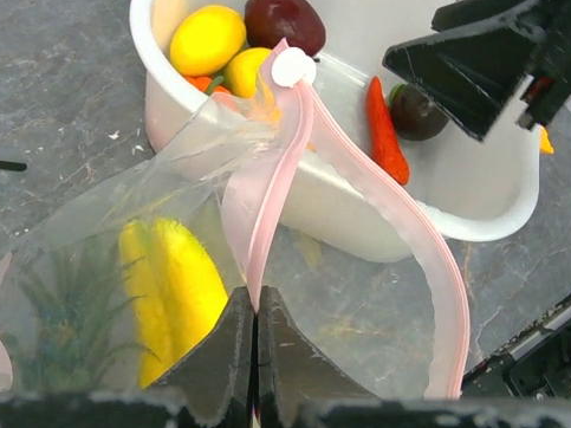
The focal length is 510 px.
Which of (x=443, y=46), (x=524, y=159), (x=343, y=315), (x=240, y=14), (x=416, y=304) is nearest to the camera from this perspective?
(x=443, y=46)

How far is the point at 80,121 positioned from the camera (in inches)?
18.09

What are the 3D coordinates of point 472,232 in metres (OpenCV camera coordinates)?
(0.131, 0.013, 0.365)

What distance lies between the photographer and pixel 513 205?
0.40 meters

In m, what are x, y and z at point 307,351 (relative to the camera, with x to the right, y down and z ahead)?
(0.004, 0.026, 0.095)

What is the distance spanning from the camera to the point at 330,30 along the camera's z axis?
0.57 metres

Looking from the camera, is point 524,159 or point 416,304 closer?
point 524,159

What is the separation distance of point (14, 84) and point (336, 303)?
354 mm

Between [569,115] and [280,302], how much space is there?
2.423 ft

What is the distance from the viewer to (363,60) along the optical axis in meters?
0.59

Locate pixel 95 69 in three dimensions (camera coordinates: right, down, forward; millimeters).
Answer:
(-183, -139, 488)

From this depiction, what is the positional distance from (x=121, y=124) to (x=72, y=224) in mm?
119

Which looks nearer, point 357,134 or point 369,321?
point 369,321

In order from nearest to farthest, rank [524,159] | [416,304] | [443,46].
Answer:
[443,46] < [524,159] < [416,304]

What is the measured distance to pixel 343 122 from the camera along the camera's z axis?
0.57 meters

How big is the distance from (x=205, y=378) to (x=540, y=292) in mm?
578

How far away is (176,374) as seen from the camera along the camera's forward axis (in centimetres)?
8.4

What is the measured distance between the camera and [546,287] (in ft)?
1.90

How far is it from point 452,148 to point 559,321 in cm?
22.5

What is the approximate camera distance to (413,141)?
0.59m

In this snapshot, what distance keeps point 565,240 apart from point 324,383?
0.64 m

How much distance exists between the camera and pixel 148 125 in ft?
1.43

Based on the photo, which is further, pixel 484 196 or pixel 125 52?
pixel 125 52
